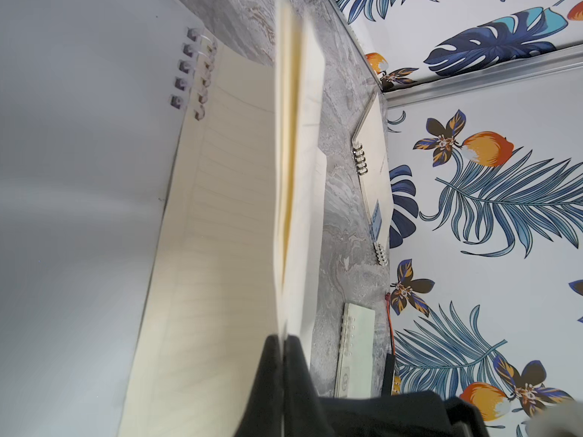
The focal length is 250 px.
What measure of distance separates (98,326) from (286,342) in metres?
0.08

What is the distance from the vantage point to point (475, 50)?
48.6 centimetres

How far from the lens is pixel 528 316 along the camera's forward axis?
531mm

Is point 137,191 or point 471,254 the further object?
point 471,254

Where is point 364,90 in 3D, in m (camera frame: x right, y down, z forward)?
(0.127, -0.210, 0.433)

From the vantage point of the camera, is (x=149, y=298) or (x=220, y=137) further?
(x=220, y=137)

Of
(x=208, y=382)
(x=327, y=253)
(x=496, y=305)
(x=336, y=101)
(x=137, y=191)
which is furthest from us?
(x=496, y=305)

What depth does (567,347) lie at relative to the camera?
19.76 inches

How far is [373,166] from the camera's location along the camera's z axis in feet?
1.47

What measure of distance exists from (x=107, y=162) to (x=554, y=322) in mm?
746

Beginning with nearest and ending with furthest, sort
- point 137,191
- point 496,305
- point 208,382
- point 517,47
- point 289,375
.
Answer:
point 289,375
point 137,191
point 208,382
point 517,47
point 496,305

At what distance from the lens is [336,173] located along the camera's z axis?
1.060ft

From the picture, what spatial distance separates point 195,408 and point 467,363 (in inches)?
26.22

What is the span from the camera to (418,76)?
1.945 ft

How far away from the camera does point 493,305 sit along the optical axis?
1.841 feet

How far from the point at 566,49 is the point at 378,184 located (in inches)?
16.58

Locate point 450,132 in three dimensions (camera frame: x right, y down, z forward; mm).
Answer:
(375, -192, 595)

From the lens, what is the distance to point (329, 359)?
0.31 m

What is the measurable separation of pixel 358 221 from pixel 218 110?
11.78 inches

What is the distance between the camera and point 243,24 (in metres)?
0.17

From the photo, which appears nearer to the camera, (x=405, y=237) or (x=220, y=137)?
(x=220, y=137)

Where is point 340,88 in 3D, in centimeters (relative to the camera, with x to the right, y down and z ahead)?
(6.6, -16.5, 33.6)

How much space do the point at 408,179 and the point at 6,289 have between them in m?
0.70
